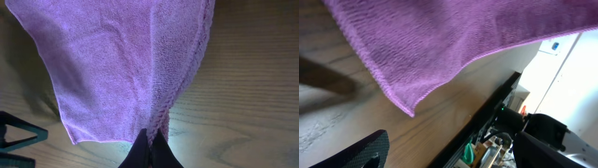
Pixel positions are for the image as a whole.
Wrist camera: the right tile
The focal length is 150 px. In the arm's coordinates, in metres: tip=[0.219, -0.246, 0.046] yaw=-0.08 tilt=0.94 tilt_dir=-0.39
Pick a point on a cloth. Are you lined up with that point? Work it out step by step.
Cloth: pixel (438, 42)
Spot straight below the gripper: (395, 100)
Offset right in the image: about 0.053 m
Offset up in the image: about 0.030 m
Image right, in the arm's axes = (cos(yaw), sin(yaw)) = (cos(-0.08), sin(-0.08)) = (0.997, -0.080)
Image up, in the arm's axes = (-sin(yaw), cos(yaw)) = (0.080, 0.997)
Move = offset right * image right + offset up * image up = 0.053 * (0.997, -0.080) + 0.030 * (0.080, 0.997) = (0.055, 0.026) m
Goal = tip + move = (0.219, -0.246) + (0.055, 0.026) = (0.274, -0.220) m
Distance to move = sqrt(0.055^2 + 0.026^2) = 0.061 m
Lined up (within 0.02 m)? 0.061 >= 0.02, so no
